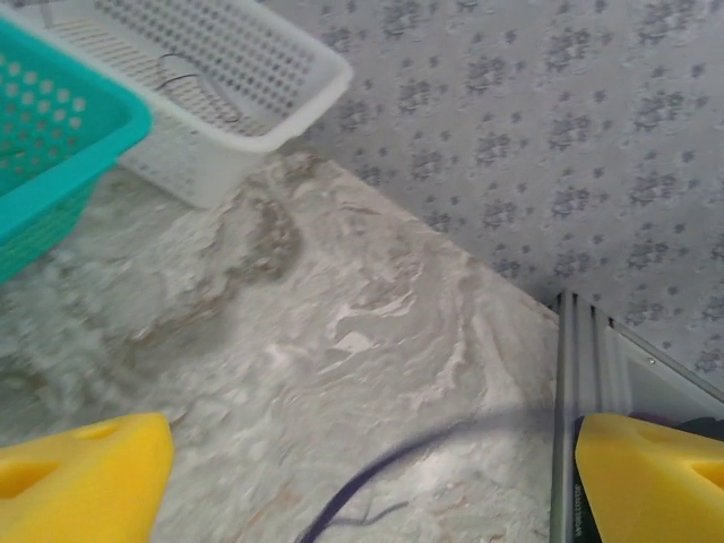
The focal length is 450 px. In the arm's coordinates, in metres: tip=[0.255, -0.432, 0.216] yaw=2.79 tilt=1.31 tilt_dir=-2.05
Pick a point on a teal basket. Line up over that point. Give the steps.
Teal basket: at (69, 121)
Going straight down, the gripper lands: below the picture
Offset right in the picture ≈ -0.166 m
Offset up in the picture ≈ 0.231 m
Picture right, in the arm's axes = (cos(yaw), sin(yaw)) = (cos(2.79), sin(2.79)) = (-0.939, 0.344)
Picture up, in the arm's axes = (-sin(yaw), cos(yaw)) = (-0.344, -0.939)
Move = offset right × picture right + offset up × picture up = -0.166 × (-0.939, 0.344) + 0.231 × (-0.344, -0.939) = (0.076, -0.274) m
Target = tip + move = (0.255, -0.432) + (0.076, -0.274) = (0.331, -0.706) m
Distance to move = √(0.076² + (-0.274)²) = 0.284 m
Lined up before the move (within 0.02 m)? 0.284 ≥ 0.02, so no
